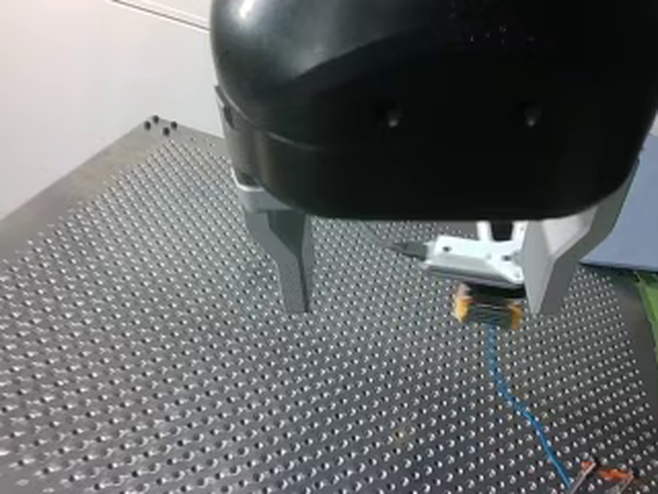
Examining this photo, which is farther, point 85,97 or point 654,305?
point 85,97

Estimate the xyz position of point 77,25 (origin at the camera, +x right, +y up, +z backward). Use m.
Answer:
(-0.582, 0.512, -1.520)

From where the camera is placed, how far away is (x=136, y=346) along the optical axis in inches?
24.03

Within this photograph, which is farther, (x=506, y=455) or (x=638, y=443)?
(x=638, y=443)

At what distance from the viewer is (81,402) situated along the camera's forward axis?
1.786 ft

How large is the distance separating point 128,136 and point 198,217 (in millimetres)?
224

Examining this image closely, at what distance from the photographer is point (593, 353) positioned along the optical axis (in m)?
0.76

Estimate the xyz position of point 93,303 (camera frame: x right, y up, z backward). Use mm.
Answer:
(-235, -57, -647)

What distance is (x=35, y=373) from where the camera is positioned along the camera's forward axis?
559 millimetres

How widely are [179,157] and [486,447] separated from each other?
0.61 metres

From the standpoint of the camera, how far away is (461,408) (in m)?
0.63

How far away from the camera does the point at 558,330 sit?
790 millimetres

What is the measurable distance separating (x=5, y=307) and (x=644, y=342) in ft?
2.48

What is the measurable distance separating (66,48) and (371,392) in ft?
4.25

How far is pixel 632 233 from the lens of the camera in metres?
1.00

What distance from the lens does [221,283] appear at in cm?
71.9

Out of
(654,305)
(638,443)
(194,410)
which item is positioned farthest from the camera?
(654,305)
